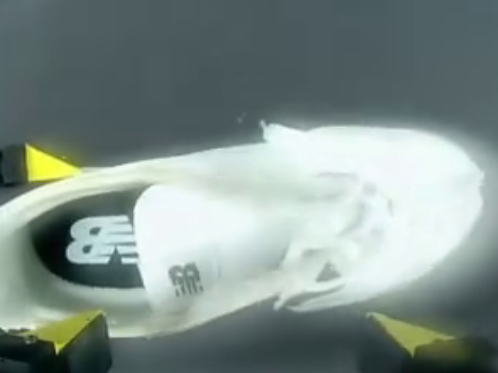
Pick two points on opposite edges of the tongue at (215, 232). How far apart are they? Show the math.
Real span ~ 4.1 cm
Endpoints: (215, 193), (215, 292)
Apparent span = 292 - 193 = 99 px
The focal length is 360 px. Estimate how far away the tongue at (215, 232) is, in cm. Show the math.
Depth = focal length * real span / apparent span = 360 * 4.1 / 99 = 14.9 cm
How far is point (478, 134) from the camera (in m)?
0.241
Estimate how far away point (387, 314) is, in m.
0.231
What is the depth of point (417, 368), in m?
0.075
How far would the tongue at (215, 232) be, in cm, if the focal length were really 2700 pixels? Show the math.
Depth = focal length * real span / apparent span = 2700 * 4.1 / 99 = 111.8 cm
